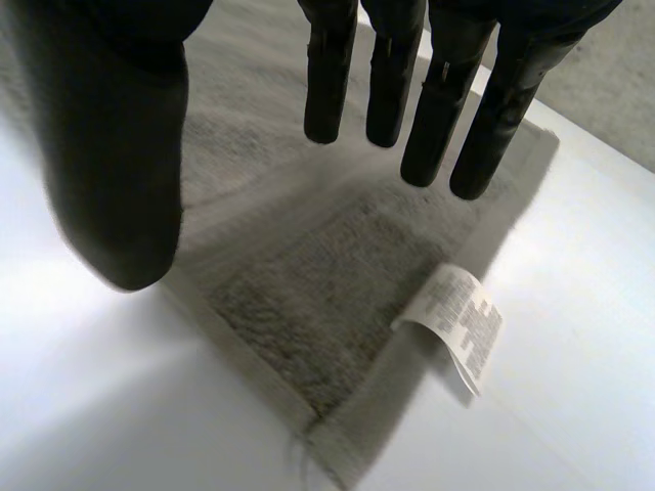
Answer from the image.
The spot at (551, 151) appears at a camera distance of 45.3cm.
The spot at (594, 29) lies at roughly 51.7cm from the camera.
The distance from the camera to the spot at (645, 106) is 51.0cm.
